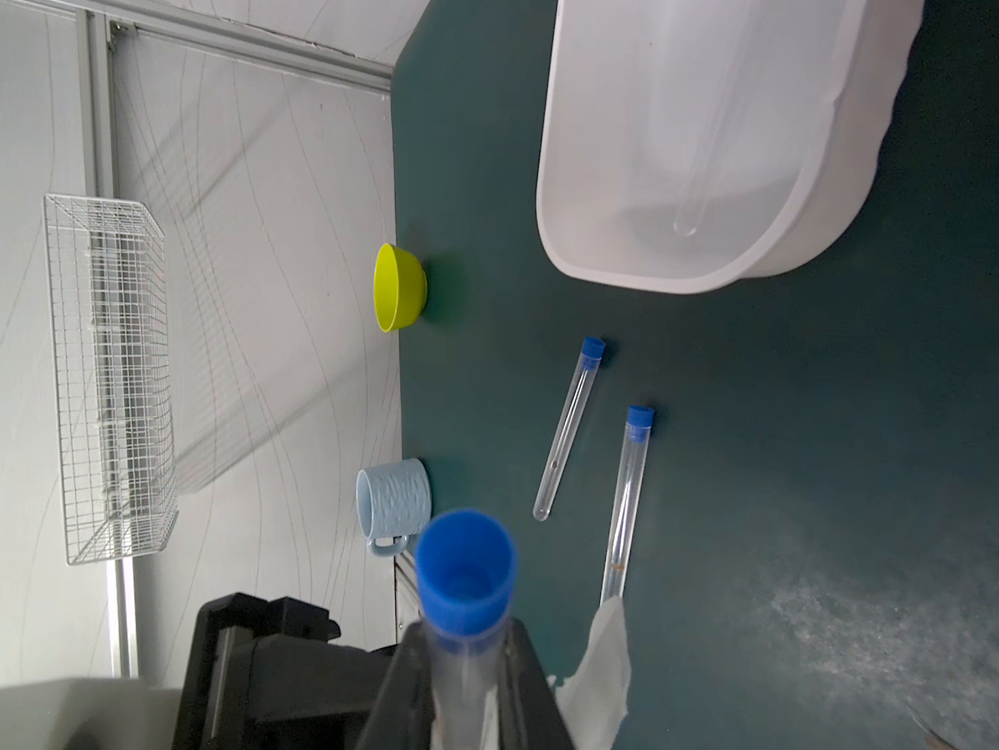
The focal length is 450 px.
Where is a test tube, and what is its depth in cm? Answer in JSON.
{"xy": [589, 356], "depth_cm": 33.0}
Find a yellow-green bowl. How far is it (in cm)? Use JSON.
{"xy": [400, 277], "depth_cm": 58.9}
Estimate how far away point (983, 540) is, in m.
0.166
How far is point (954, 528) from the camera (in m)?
0.172
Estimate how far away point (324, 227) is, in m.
0.713
